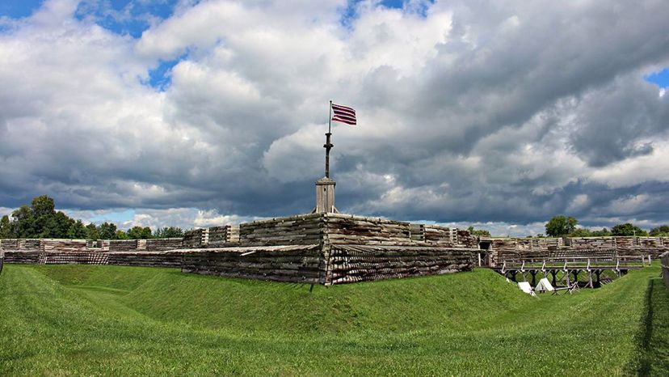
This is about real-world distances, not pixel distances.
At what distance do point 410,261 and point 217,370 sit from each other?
15.9 metres

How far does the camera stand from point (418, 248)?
79.7 ft

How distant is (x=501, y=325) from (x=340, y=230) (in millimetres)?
8559

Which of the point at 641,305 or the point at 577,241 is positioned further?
the point at 577,241

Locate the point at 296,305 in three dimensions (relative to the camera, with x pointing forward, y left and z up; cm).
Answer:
(1650, 146, -454)

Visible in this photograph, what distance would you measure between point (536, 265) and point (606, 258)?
6521mm

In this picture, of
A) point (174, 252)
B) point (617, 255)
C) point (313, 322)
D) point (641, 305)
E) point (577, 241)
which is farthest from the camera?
point (577, 241)

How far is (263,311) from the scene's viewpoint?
57.1 ft

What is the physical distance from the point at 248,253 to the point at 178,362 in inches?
455

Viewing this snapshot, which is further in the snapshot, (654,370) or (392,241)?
(392,241)

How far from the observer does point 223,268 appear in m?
24.5

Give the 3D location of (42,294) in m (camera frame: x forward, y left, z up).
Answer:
(20.50, 14.12, -5.10)

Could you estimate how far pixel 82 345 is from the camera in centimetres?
1058

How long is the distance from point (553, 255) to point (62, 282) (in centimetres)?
5328

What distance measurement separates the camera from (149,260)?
39.8 m

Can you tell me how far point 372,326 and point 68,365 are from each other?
1006cm

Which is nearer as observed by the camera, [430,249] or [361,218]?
[361,218]

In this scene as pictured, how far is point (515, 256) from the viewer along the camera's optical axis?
2117 inches

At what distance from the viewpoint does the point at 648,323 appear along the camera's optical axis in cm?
1428

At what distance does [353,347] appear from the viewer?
12.3 m

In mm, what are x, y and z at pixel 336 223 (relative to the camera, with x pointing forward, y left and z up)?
(19031, -91, -1577)

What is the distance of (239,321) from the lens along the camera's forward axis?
17297mm

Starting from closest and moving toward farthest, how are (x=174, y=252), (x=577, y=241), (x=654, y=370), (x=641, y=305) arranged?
(x=654, y=370) → (x=641, y=305) → (x=174, y=252) → (x=577, y=241)
